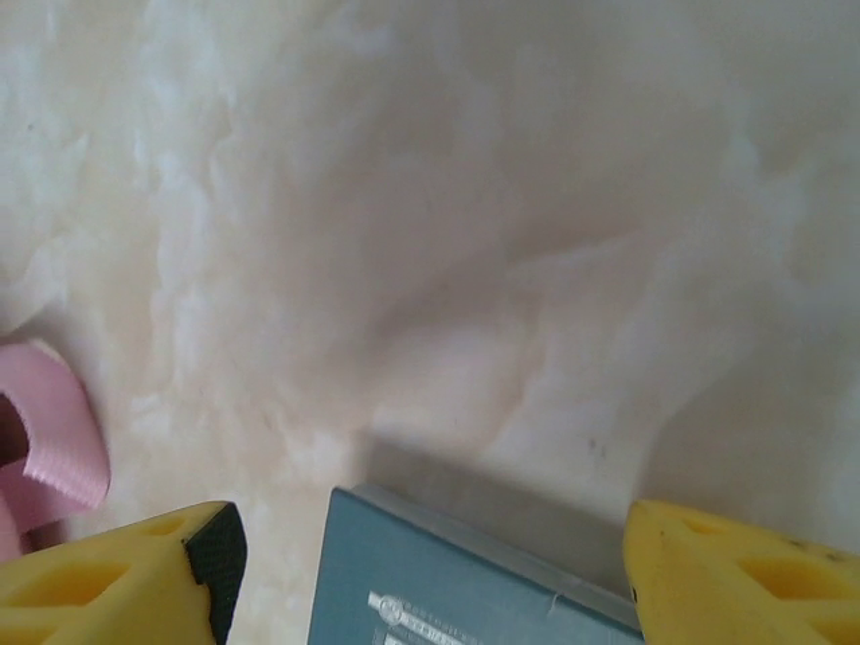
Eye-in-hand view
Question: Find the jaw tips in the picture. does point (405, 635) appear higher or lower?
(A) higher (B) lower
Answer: (B)

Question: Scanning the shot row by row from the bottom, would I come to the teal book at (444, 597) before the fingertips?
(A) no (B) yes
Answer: (B)

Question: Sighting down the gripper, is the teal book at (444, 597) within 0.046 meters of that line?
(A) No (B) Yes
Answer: (B)

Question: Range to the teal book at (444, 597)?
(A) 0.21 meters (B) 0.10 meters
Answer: (B)

